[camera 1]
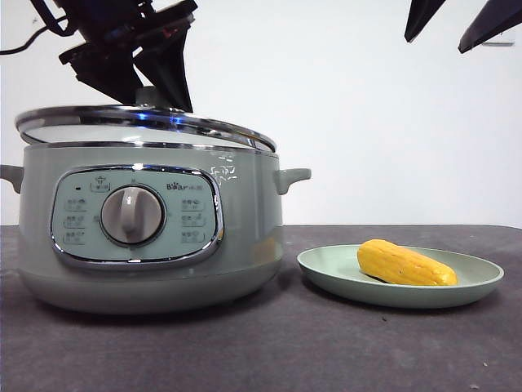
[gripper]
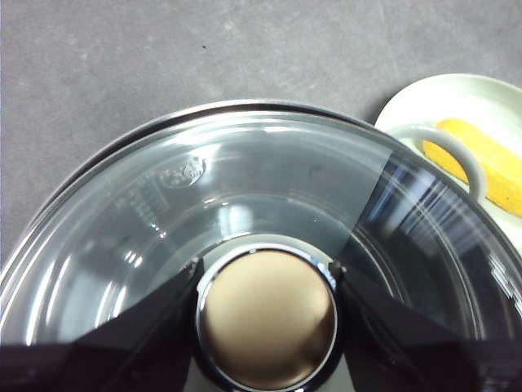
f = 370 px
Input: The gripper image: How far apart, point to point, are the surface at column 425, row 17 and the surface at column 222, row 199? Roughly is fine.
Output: Estimated: 38 cm.
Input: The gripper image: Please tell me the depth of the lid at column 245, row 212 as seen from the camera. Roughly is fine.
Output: I'd say 18 cm.
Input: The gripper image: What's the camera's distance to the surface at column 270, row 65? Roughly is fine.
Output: The surface at column 270, row 65 sits about 39 cm away.
